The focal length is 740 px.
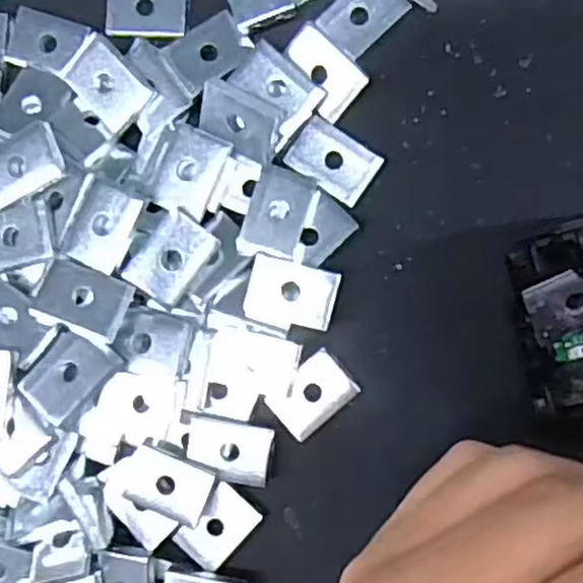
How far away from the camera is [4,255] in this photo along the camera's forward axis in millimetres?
239

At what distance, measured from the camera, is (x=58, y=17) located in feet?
0.844

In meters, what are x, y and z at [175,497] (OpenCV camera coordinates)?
(-0.038, 0.068, 0.242)

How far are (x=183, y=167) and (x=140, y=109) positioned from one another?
0.026 metres

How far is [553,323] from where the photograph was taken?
223 mm

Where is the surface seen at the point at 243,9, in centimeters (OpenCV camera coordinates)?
(-1.6, -9.3, 24.2)

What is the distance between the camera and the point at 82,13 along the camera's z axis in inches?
10.04

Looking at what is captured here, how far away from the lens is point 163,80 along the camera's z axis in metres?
0.246

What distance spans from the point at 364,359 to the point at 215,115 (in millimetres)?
95

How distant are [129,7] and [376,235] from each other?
11.5 cm

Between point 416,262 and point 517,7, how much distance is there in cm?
8.9

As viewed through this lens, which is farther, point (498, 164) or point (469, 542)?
point (498, 164)

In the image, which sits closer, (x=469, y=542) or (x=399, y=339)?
(x=469, y=542)

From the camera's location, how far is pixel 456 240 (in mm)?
244

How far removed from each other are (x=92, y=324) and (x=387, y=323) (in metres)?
0.096

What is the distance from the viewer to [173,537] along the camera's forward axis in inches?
9.95

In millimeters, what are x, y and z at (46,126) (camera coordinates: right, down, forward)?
(-80, -54, 239)

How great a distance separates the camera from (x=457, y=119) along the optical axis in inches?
9.58

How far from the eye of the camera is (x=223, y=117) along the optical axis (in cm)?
24.3

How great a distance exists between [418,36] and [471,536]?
0.163m
